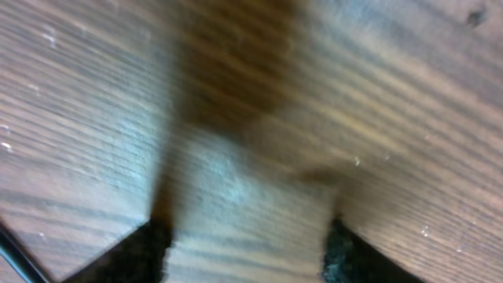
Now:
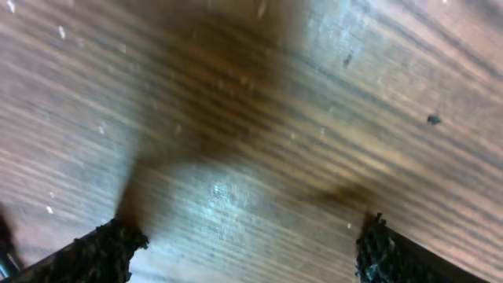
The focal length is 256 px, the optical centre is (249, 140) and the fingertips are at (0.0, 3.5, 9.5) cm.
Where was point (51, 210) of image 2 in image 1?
[11, 148]
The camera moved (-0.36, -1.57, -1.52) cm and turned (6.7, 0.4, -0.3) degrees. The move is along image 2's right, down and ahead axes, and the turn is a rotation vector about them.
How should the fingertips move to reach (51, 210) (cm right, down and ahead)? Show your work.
In image 1: (11, 148)
Lens distortion: small
With the camera's turn undone = (11, 148) rotated by (-6.7, -0.4, 0.3) degrees = (5, 177)
Parallax in x = 5 - 51 = -46 px
Pixels from centre = 5 - 249 = -244 px
Depth = (focal length * move right - pixels from centre * move ahead) / parallax = (256 * (-0.36) - (-244) * (-1.52)) / (-46) = (-92.16 - 370.88) / (-46) = -463.04 / (-46) = 10.1 cm
Right of the camera = (x - centre x) * depth / focal length = (51 - 249) * 10.1 / 256 = -7.8 cm
Down from the camera = (y - centre y) * depth / focal length = (210 - 140) * 10.1 / 256 = 2.8 cm
From the fingertips = (right, down, depth) - fingertips = (-7.8, 2.8, 10.1) - (0.0, 3.5, 9.5) = (-7.8, -0.7, 0.6) cm
If I closed now, would that point be between the fingertips? no
